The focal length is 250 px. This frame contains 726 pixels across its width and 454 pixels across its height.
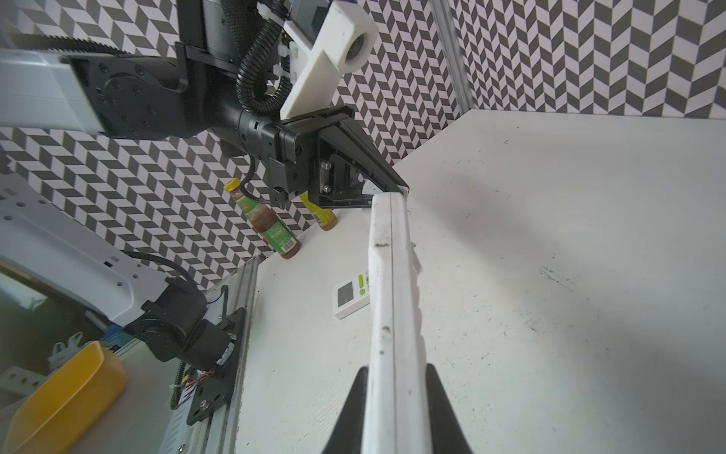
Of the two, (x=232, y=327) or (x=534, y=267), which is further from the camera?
(x=232, y=327)

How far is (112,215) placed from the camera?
583mm

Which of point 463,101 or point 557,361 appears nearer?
point 557,361

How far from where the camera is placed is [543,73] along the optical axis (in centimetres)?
48.4

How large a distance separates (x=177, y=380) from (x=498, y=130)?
0.79 meters

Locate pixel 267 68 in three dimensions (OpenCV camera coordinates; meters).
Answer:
(-0.088, -0.116, 0.183)

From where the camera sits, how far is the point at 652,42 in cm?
33.2

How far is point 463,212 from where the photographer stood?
1.381 ft

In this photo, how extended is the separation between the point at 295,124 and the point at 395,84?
0.58 meters

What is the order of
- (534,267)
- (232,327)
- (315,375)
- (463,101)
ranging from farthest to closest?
(463,101)
(232,327)
(315,375)
(534,267)

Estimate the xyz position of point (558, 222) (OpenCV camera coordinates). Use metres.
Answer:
(0.209, -0.020, 0.316)

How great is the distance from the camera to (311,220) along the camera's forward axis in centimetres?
74.8

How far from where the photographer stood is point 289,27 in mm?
159

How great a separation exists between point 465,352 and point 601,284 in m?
0.14

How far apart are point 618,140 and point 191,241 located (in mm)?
916

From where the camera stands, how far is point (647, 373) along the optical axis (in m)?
0.18

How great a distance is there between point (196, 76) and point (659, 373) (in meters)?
0.41

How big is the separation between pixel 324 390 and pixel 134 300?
0.923 ft

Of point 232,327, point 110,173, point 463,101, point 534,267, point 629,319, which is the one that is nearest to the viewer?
point 629,319

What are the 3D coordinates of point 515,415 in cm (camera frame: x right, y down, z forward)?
(10.0, 13.2, 20.3)

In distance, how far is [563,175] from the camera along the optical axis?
371mm

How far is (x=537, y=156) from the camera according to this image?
43.6 centimetres

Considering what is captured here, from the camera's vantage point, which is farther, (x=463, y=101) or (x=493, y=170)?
(x=463, y=101)
